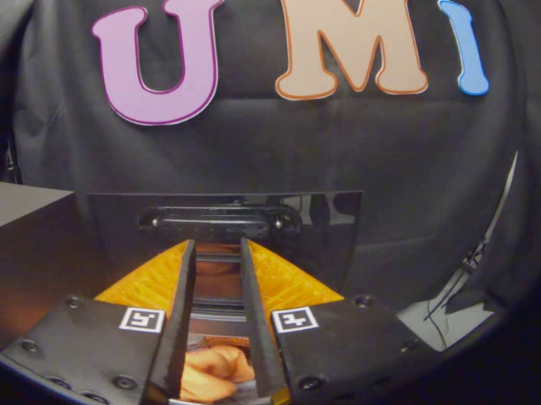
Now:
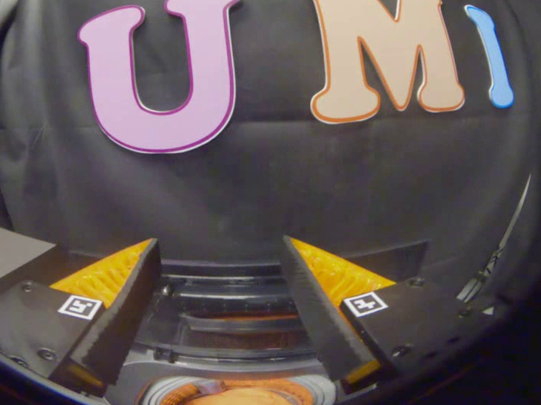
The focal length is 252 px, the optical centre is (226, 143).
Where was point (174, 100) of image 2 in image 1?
[170, 82]
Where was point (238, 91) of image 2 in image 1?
[220, 75]
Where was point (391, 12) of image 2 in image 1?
[353, 8]
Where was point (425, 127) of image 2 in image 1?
[386, 108]
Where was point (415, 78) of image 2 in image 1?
[373, 65]
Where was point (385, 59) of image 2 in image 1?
[344, 48]
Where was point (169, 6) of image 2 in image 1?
[166, 8]
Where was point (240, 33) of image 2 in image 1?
[223, 29]
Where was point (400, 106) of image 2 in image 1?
[357, 87]
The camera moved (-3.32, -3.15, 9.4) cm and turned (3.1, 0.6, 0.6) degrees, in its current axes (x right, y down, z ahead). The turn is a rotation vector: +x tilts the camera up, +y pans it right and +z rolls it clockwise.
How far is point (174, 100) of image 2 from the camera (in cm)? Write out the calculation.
Match in image 1: (170, 82)
Lens distortion: too large to triangulate
Depth by eye: about 36.1 cm
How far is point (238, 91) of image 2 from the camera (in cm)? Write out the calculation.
Match in image 1: (220, 75)
Lens distortion: too large to triangulate
Depth by eye: about 33.9 cm
